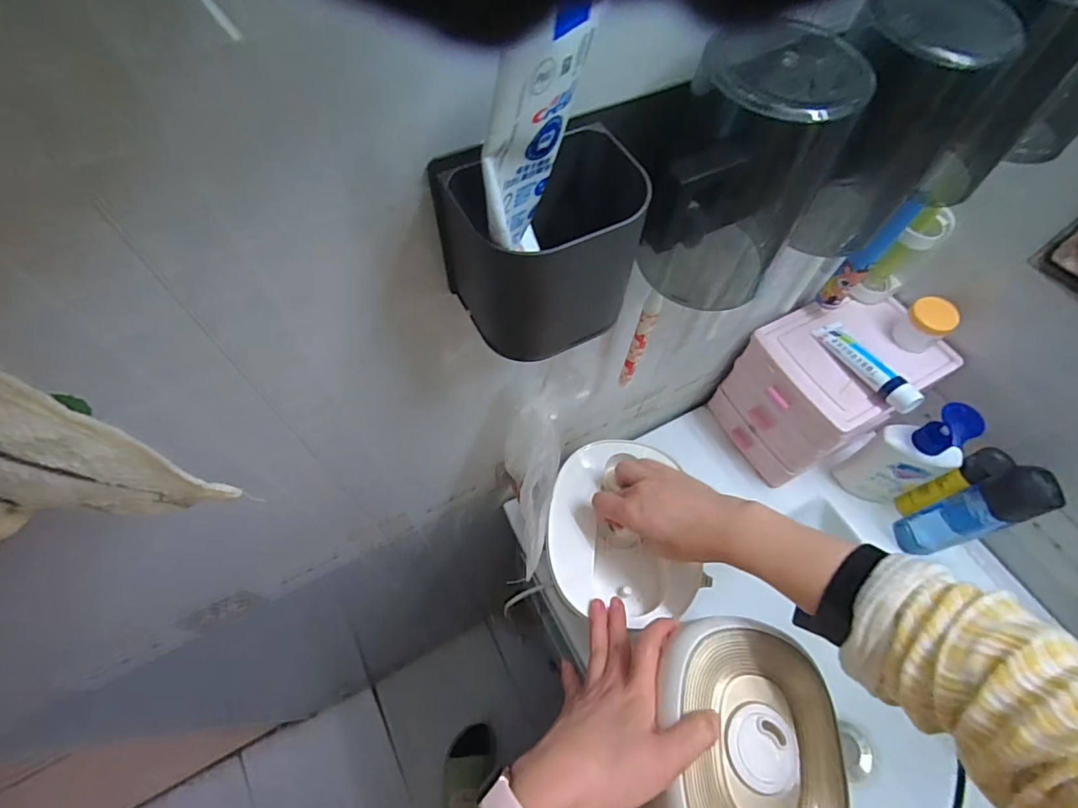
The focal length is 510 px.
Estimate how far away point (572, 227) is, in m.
0.198
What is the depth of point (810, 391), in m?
0.504
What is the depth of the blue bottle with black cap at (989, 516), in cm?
50.5
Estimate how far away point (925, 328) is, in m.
0.481
